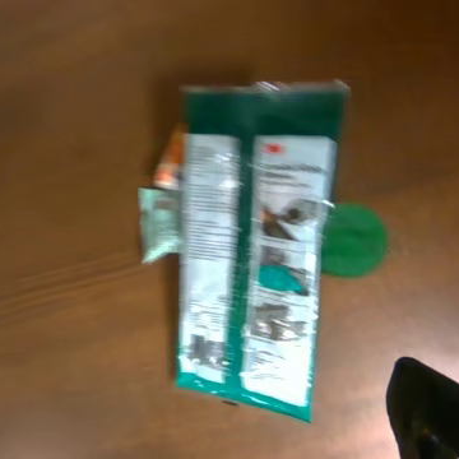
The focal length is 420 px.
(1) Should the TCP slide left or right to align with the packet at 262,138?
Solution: right
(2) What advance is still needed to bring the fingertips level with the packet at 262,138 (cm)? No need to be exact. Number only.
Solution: 29
